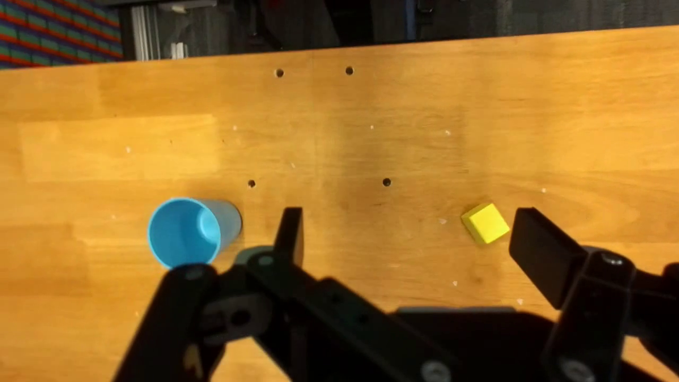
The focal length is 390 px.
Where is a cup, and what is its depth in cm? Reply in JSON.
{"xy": [193, 231], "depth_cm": 48.9}
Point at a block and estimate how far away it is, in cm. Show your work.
Location: (487, 223)
Edge pixels: (474, 207), (495, 240)
Apparent span = √((495 - 474)² + (240 - 207)²) = 39 px
Real span ≈ 4.2 cm
Distance = focal length × real span / apparent span = 390 × 4.2 / 39 = 42.0 cm
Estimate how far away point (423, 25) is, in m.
1.217
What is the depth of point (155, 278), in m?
0.520
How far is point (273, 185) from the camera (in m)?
0.488
